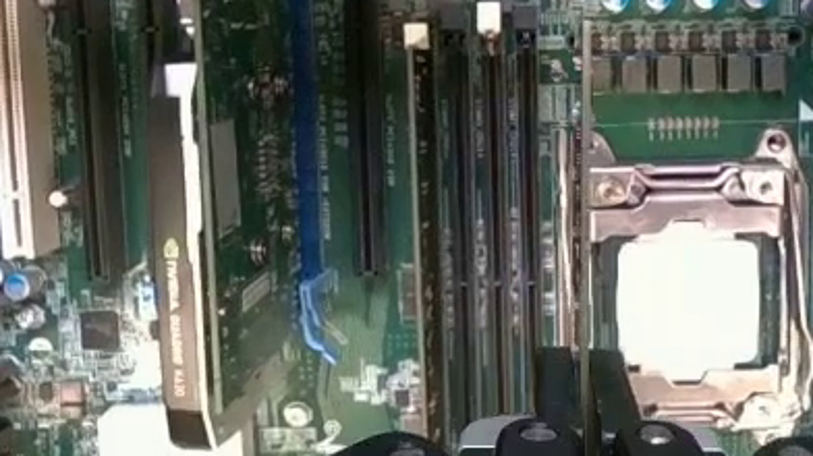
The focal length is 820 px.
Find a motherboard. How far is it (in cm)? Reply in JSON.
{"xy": [382, 115], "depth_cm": 24.8}
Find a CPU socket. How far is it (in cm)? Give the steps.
Pixel: (695, 247)
Edges: (588, 291), (806, 283)
Span in pixels = √((806 − 588)² + (291 − 283)²) = 218 px
Actual span ≈ 6.6 cm
Depth = focal length × actual span ÷ span in pixels = 820 × 6.6 ÷ 218 = 24.8 cm
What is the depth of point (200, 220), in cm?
18.1
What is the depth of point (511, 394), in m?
0.251
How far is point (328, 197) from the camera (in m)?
0.251
